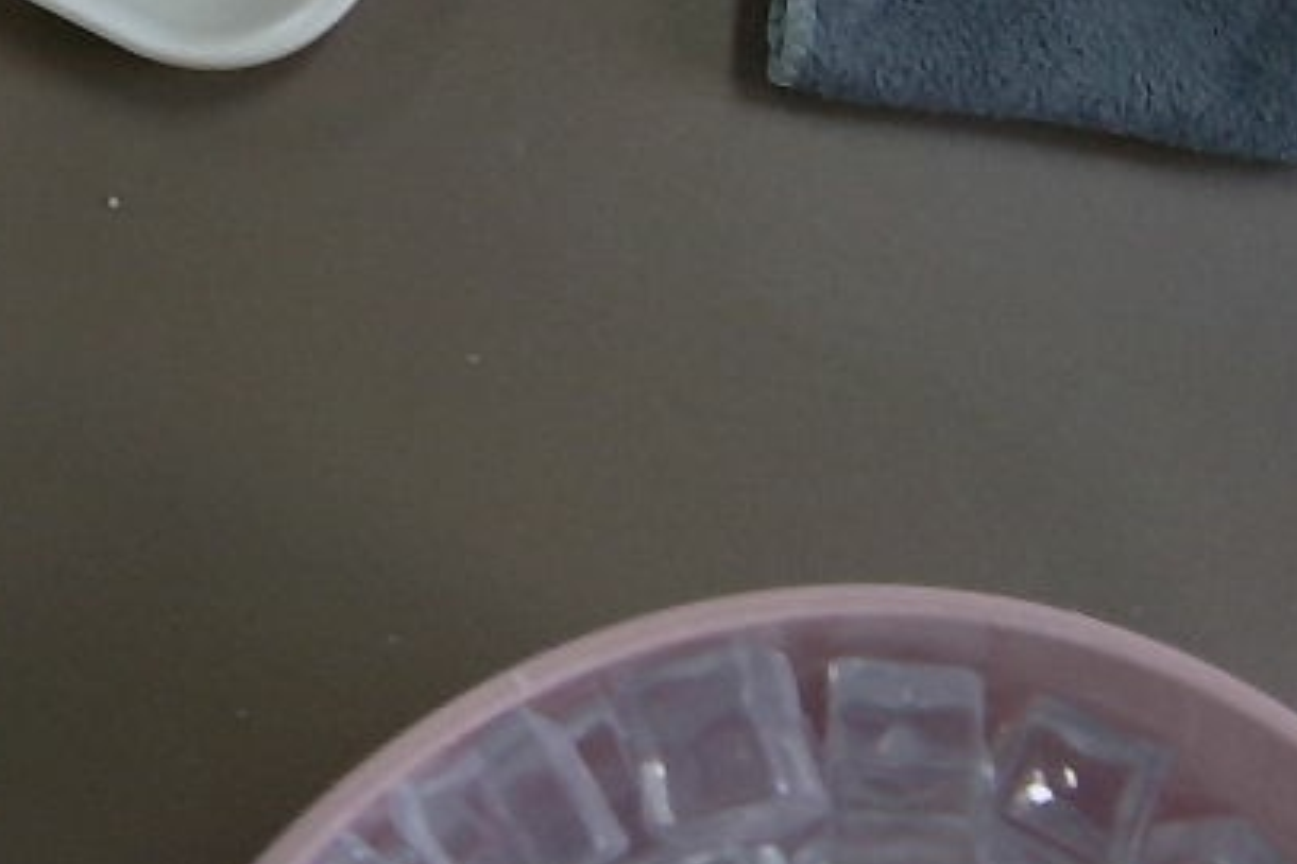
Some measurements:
object width the ice near (906,744)	2.2cm
